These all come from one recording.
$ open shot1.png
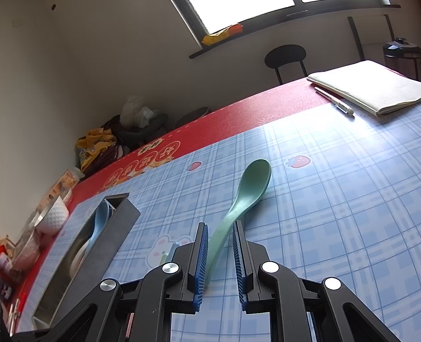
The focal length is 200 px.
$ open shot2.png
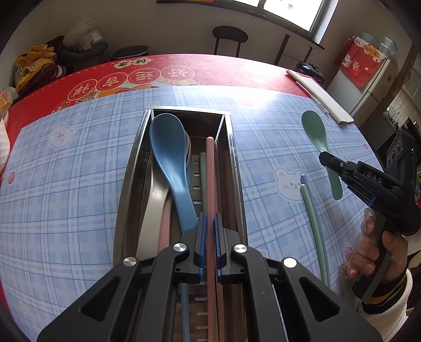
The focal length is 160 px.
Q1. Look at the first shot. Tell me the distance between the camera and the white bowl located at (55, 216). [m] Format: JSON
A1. {"estimate_m": 0.481}

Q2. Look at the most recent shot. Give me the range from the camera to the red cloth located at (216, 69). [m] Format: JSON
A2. {"estimate_m": 0.332}

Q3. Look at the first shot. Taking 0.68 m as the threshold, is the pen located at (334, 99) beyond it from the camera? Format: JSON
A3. {"estimate": false}

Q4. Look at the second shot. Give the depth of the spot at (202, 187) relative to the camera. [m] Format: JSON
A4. {"estimate_m": 0.166}

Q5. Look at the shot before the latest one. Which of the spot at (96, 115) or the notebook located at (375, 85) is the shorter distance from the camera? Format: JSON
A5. {"estimate": "notebook located at (375, 85)"}

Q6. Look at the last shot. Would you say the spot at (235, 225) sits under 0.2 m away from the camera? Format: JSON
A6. {"estimate": true}

